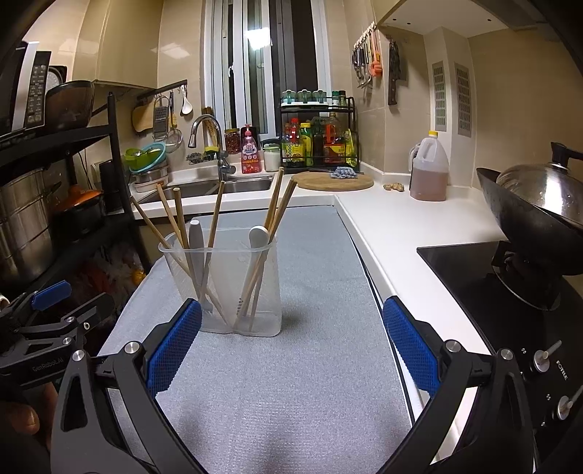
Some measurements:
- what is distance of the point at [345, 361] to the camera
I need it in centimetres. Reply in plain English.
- 25.9 cm from the camera.
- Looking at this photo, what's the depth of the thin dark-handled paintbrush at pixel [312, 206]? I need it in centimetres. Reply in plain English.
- This photo doesn't show any thin dark-handled paintbrush.
